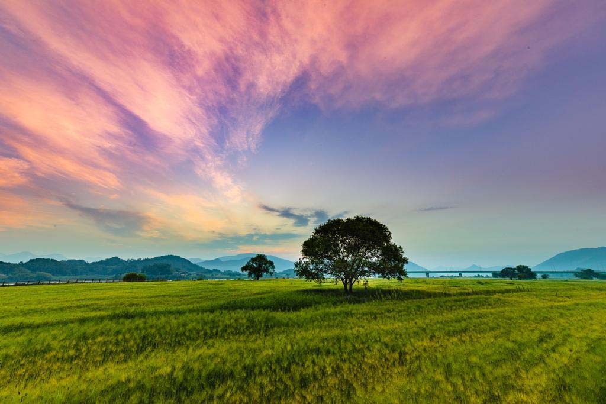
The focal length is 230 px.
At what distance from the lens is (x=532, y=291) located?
1677 inches

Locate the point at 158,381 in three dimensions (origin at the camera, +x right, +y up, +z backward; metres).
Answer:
(-5.35, -6.68, -8.47)

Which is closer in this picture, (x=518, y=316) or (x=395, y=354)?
(x=395, y=354)

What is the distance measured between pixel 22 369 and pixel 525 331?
26930 millimetres

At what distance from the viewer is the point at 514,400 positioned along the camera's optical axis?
702cm

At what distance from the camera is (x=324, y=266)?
34594 mm

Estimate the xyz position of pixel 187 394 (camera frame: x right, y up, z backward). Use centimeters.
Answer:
(-394, -659, -781)

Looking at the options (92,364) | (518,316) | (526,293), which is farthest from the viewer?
(526,293)

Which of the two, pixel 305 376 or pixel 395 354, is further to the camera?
pixel 395 354

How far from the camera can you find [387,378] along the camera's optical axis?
28.1 feet

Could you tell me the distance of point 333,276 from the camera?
3409 centimetres

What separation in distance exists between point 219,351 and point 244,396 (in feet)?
15.4

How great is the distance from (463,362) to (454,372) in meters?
1.36

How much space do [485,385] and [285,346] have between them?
28.4 feet

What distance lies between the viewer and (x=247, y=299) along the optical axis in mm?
29688

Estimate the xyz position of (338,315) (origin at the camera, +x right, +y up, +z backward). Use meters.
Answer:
(3.17, -10.22, -20.50)

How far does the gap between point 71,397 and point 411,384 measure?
443 inches

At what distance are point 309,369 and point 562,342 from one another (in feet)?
47.2

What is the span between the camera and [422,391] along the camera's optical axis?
7457 mm

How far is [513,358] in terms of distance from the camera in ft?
34.1

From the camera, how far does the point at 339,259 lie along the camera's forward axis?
112 feet

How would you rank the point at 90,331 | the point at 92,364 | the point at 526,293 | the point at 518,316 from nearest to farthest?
the point at 92,364, the point at 90,331, the point at 518,316, the point at 526,293

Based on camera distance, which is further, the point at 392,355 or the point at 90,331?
the point at 90,331
